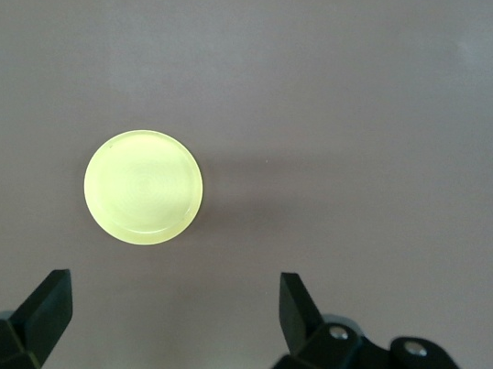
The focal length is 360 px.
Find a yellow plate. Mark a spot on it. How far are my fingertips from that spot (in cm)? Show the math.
Where the fingertips would meet: at (178, 279), depth ≈ 16.4 cm
Yellow plate: at (143, 185), depth ≈ 57.3 cm
Forward = object depth - fingertip depth = 57.3 - 16.4 = 40.9 cm
Right of the fingertips ≈ -8.4 cm
Down from the fingertips ≈ -0.4 cm
Distance = sqrt(forward^2 + right^2 + down^2) = sqrt(40.9^2 + (-8.4)^2 + (-0.4)^2) = 41.8 cm
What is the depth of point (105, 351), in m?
0.614
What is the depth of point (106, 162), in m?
0.565
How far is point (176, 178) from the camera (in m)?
0.572
